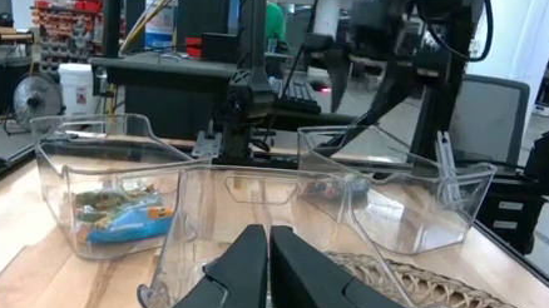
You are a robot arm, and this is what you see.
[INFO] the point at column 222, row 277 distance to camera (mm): 73
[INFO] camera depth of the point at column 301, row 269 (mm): 79
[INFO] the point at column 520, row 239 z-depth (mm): 1342
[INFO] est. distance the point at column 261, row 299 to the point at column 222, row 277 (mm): 9
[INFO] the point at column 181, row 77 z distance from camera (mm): 982
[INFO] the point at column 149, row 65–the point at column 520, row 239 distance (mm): 1237
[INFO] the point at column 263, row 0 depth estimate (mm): 675
